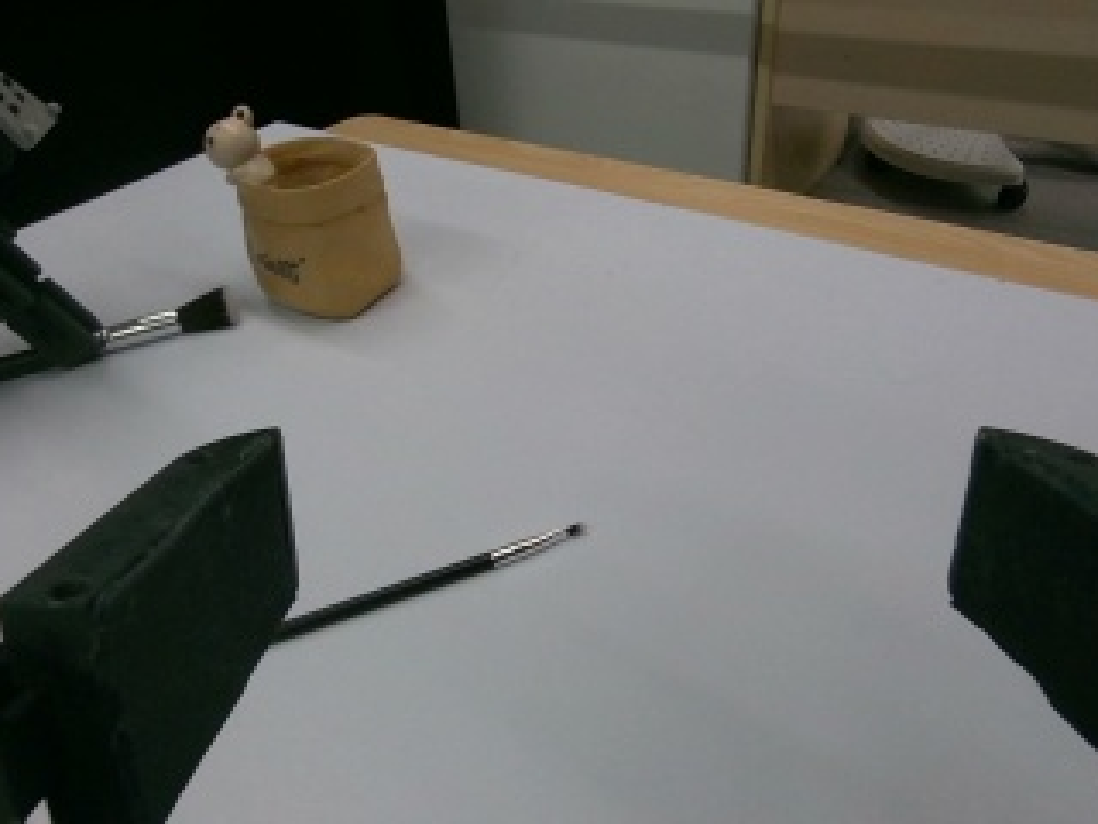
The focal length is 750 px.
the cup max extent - 11 centimetres
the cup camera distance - 38 centimetres
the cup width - 7 centimetres
